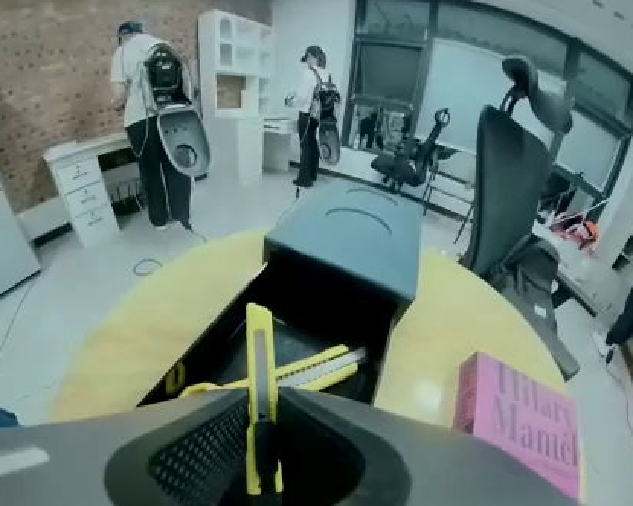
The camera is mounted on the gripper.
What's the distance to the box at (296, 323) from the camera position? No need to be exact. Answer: 24 centimeters
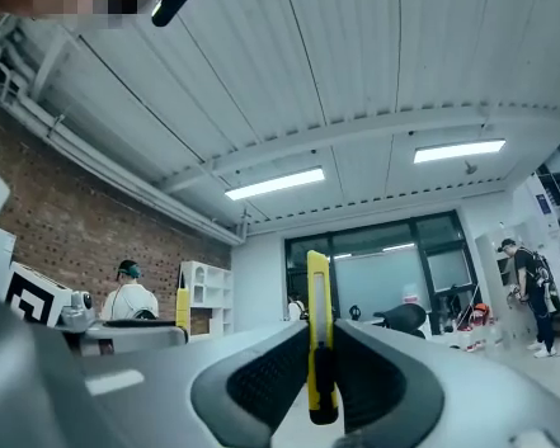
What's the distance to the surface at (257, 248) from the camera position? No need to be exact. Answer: 387 centimeters
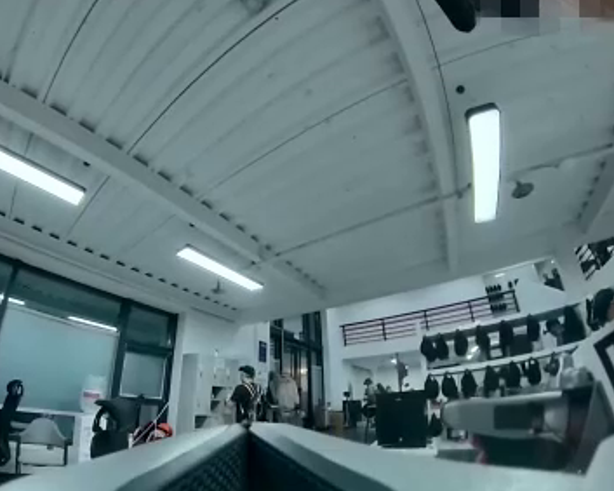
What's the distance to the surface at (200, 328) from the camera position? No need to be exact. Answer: 394 centimeters
